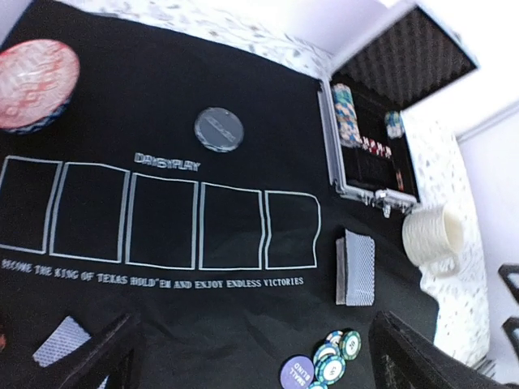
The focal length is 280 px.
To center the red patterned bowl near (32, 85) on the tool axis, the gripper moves 226 millimeters to the left and 97 millimeters up.
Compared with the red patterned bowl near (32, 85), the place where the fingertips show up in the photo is lower.
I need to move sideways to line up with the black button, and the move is 48 millimeters to the left.
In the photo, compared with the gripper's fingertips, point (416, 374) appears lower.
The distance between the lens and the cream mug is 372 millimeters.
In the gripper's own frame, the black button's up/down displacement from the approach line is 13 millimeters up.
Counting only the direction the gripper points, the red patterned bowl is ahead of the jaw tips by 162 millimeters.
